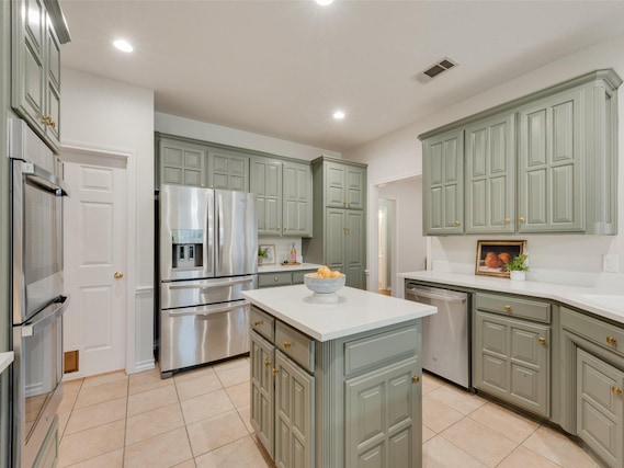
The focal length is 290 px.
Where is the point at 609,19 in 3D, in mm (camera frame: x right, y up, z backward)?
(2053, 1483, -1885)

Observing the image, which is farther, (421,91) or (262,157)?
(262,157)

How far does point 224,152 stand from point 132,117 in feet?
3.25

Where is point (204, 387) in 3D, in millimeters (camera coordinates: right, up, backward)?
(-971, -1401, -2686)

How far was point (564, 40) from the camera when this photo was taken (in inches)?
83.2

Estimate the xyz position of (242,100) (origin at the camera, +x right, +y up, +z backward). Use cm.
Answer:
(-76, 149, -325)

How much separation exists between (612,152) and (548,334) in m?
1.41

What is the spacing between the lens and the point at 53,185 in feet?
4.40

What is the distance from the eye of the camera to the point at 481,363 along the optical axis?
7.54ft

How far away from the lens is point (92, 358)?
9.56 feet

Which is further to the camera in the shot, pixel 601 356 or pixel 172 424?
pixel 172 424

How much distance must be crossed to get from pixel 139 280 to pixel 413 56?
331cm

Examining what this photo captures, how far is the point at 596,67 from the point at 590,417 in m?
2.50

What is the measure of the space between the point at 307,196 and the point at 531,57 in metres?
2.91

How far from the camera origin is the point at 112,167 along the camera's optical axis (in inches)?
119

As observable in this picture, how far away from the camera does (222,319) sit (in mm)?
3145

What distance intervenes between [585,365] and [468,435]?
86 cm

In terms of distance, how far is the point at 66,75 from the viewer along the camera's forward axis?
8.90 feet

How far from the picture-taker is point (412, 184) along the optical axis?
6068 mm

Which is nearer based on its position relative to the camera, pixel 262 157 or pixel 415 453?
pixel 415 453

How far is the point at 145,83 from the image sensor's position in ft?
9.71

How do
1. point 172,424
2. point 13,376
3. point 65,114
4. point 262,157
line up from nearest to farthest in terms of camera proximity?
point 13,376
point 172,424
point 65,114
point 262,157

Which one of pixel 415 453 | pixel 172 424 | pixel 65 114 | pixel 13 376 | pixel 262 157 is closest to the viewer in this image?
pixel 13 376
